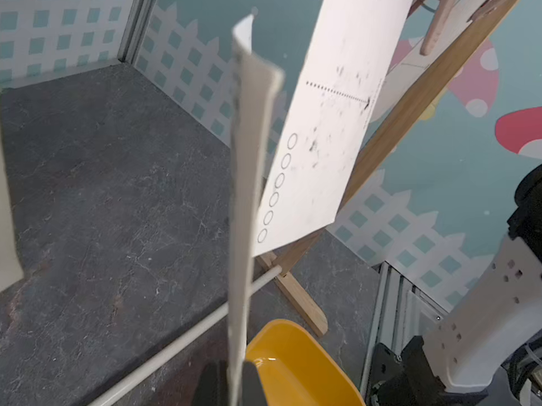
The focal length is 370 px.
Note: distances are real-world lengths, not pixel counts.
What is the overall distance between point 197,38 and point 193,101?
133 mm

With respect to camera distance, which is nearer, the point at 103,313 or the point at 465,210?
the point at 103,313

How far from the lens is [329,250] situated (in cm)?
76.3

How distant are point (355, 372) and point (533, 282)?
29.8cm

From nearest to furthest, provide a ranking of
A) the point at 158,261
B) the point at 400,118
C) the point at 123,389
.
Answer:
the point at 123,389 → the point at 400,118 → the point at 158,261

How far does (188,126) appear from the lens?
772mm

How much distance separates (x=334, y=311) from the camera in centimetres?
65.8

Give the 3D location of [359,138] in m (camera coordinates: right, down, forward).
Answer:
(0.055, -0.039, 0.245)

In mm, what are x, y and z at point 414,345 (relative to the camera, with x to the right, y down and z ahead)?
(183, 173, 534)

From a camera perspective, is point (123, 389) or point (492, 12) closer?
point (492, 12)

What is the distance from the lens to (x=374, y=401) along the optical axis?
22.29 inches

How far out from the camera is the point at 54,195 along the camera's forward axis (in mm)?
489

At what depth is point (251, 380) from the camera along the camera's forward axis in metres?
0.089

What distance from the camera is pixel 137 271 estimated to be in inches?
19.31

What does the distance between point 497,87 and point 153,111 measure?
0.608m

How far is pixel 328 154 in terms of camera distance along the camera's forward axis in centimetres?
23.2

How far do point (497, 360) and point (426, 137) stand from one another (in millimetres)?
369

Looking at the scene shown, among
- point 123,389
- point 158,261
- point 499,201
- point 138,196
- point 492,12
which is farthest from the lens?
point 499,201

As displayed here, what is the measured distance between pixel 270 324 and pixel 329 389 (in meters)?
0.108

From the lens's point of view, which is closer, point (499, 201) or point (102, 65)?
point (499, 201)

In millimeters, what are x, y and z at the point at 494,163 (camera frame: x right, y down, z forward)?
(371, -66, 680)

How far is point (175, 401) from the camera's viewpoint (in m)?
0.419

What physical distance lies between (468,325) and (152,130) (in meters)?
0.570
